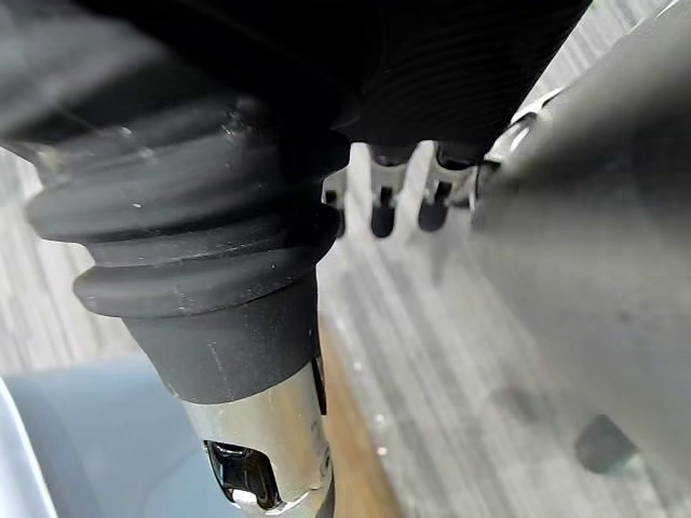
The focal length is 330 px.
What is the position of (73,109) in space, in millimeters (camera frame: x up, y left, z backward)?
(24, 38, -47)

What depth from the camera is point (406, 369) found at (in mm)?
610

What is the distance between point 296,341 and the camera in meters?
0.08

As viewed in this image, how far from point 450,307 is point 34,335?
1.08 metres

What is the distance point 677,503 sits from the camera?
50.4 cm

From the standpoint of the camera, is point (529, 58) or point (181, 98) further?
point (529, 58)

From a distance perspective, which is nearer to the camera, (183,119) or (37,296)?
(183,119)

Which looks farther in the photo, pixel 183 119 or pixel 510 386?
pixel 510 386

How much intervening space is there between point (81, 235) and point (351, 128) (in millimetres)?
74

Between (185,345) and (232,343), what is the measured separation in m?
0.01

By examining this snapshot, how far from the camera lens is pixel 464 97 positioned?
87 millimetres

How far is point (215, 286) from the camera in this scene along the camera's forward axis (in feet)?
0.21

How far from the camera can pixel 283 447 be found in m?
0.09

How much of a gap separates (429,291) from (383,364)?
0.16m

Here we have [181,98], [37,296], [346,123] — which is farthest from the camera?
[37,296]

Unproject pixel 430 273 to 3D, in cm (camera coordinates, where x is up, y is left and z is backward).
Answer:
(0.0, -16.5, -58.3)

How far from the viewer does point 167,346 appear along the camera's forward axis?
2.82 inches

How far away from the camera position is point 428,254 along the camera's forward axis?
1.907 ft

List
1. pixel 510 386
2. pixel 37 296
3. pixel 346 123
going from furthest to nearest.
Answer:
pixel 37 296 > pixel 510 386 > pixel 346 123

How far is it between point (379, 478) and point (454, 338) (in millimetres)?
307

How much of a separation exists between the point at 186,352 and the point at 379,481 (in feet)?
2.23

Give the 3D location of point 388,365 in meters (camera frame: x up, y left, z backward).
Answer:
(-0.174, -0.096, -0.619)

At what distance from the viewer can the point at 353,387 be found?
25.39 inches
